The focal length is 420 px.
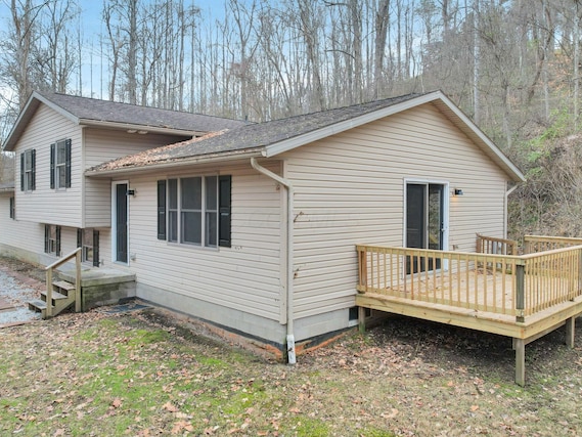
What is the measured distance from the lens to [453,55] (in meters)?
18.2

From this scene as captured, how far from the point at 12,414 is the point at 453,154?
817 cm

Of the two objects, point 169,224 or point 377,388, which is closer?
point 377,388

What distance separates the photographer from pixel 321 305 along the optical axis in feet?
20.2

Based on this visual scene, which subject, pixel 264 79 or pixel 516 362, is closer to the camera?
pixel 516 362

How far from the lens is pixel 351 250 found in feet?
21.4

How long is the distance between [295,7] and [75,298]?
48.2ft

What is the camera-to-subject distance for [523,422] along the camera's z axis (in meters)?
4.24

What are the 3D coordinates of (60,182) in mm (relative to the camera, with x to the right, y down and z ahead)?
(-5870, -913, 10653)

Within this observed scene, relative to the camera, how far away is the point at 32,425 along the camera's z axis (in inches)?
167

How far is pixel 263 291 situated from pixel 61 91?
20.9 meters

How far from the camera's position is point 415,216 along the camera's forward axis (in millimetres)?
7722

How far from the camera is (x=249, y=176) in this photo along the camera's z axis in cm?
620

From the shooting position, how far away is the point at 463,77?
58.4ft

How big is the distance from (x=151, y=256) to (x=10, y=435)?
466cm

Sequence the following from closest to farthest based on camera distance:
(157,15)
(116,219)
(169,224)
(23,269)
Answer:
1. (169,224)
2. (116,219)
3. (23,269)
4. (157,15)

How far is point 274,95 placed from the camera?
66.1ft

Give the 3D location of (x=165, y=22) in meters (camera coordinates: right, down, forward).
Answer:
(-6.81, -10.64, 22.58)

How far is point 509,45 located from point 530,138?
184 inches

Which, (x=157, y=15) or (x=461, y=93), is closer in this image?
(x=461, y=93)

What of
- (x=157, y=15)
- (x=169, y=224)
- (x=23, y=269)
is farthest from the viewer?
(x=157, y=15)

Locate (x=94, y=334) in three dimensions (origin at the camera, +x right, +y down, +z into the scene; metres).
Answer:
(-3.29, 1.94, 6.99)

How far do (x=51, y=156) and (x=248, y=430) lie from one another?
9821mm
